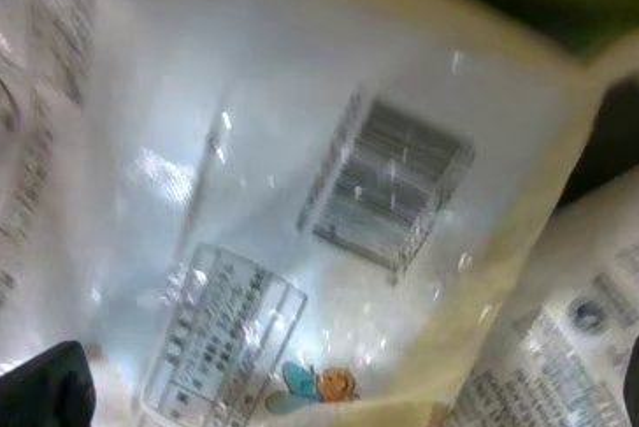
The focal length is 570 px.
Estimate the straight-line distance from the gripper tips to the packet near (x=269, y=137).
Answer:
0.041 meters
